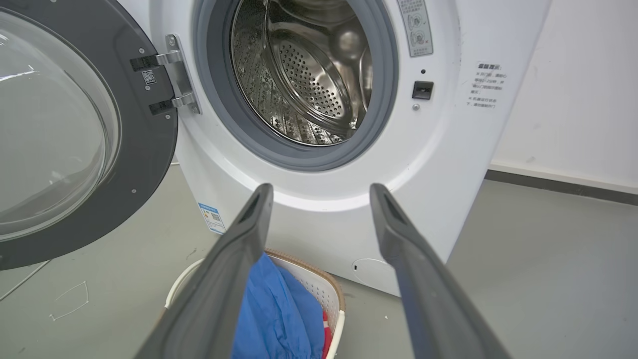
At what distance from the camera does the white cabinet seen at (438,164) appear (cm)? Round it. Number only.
33
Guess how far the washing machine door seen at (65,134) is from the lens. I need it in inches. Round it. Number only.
14
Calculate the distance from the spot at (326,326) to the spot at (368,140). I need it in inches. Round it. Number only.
14
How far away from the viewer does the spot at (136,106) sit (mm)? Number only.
398
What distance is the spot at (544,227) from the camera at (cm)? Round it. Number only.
73
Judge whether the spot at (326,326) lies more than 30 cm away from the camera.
yep
